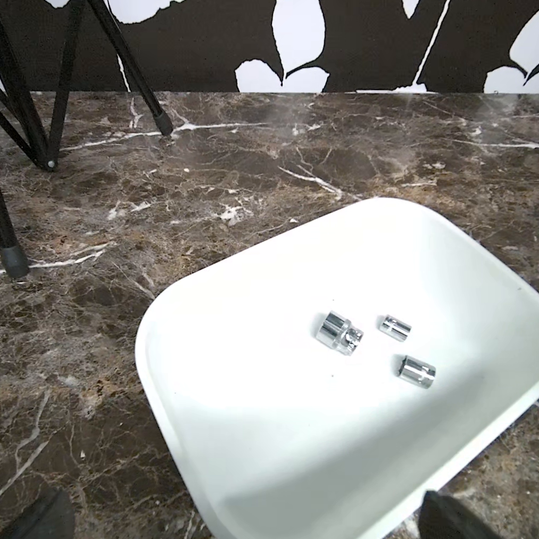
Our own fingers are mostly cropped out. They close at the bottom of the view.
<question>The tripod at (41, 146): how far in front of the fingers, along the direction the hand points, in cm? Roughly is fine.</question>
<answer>Only counting the approach direction, the tripod at (41, 146) is forward of the fingertip plane by 32 cm.</answer>
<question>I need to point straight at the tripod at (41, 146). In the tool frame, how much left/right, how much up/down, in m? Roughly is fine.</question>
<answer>Aligning the claw with the tripod at (41, 146) in the gripper frame takes 0.21 m to the left and 0.06 m up.</answer>
